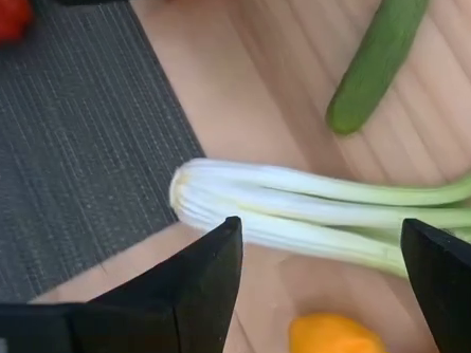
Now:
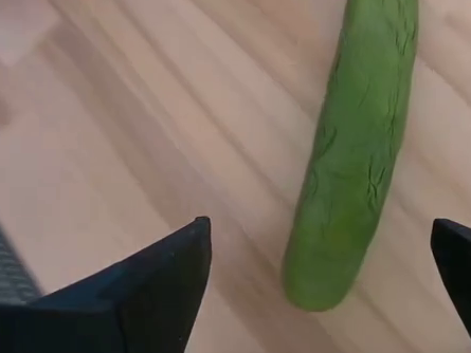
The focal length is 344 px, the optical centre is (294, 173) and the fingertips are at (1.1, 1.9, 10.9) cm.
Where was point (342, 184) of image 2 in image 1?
[371, 66]
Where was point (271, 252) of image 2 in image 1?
[320, 106]
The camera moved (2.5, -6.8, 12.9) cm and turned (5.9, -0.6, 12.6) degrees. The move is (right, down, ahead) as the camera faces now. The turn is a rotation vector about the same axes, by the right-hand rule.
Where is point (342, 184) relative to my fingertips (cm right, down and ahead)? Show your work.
In image 1: (371, 66)
Lens distortion: small
With the camera's turn undone = (371, 66) rotated by (-5.9, 0.6, -12.6) degrees = (352, 89)
Disparity in y = 89 - 184 = -95 px
Pixels from centre = 89 - 173 = -84 px
Depth = (focal length · move down - pixels from centre · move ahead) / disparity = (344 · (-6.8) - (-84) · 12.9) / (-95) = (-2339.2 - (-1083.6)) / (-95) = -1255.6 / (-95) = 13.2 cm
Right of the camera = (x - centre x) · depth / focal length = (342 - 294) · 13.2 / 344 = 1.8 cm
Down from the camera = (y - centre y) · depth / focal length = (184 - 173) · 13.2 / 344 = 0.4 cm
Offset = (right, down, depth) - fingertips = (1.8, 0.4, 13.2) - (1.1, 1.9, 10.9) = (0.7, -1.5, 2.3) cm
Would closing now pinch that exact spot? no
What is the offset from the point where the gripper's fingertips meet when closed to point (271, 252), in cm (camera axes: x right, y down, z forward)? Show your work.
In image 1: (320, 106)
Lens distortion: small
With the camera's turn undone = (320, 106) rotated by (-5.9, 0.6, -12.6) degrees = (312, 137)
Disparity in y = 137 - 252 = -115 px
Pixels from centre = 137 - 173 = -36 px
Depth = (focal length · move down - pixels from centre · move ahead) / disparity = (344 · (-6.8) - (-36) · 12.9) / (-115) = (-2339.2 - (-464.4)) / (-115) = -1874.8 / (-115) = 16.3 cm
Right of the camera = (x - centre x) · depth / focal length = (271 - 294) · 16.3 / 344 = -1.1 cm
Down from the camera = (y - centre y) · depth / focal length = (252 - 173) · 16.3 / 344 = 3.7 cm
Offset = (right, down, depth) - fingertips = (-1.1, 3.7, 16.3) - (1.1, 1.9, 10.9) = (-2.2, 1.8, 5.4) cm
Would closing now pinch that exact spot? no
